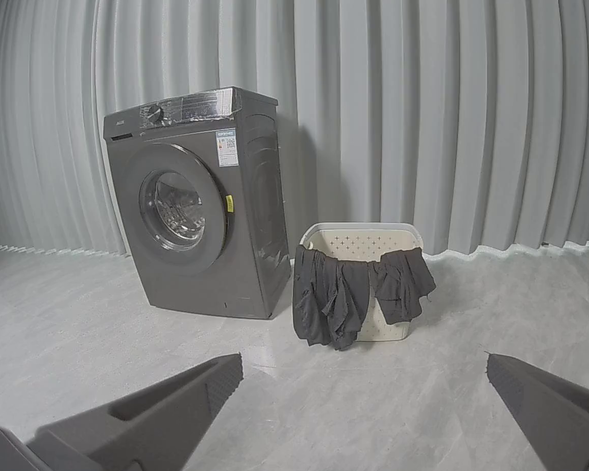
### Need to know if the side panel at (x=262, y=203) is further from the camera than point (x=496, y=198).
Options: Yes | No
No

### So how far away from us is point (x=162, y=368) in this picture?
Options: 37.9cm | 85.0cm | 56.7cm
85.0cm

### What's the depth to point (x=417, y=415)?
Options: 27.8cm | 112.8cm | 56.0cm
56.0cm

### Given point (x=428, y=343) and point (x=484, y=144), return the one farther from the camera.
Options: point (x=484, y=144) | point (x=428, y=343)
point (x=484, y=144)

### Find which of point (x=196, y=310) and point (x=135, y=88) lies farther from the camera.
Options: point (x=196, y=310) | point (x=135, y=88)
point (x=135, y=88)

### What distance is there between the side panel at (x=262, y=203) and point (x=135, y=88)?
Options: 120.8cm | 63.8cm
120.8cm

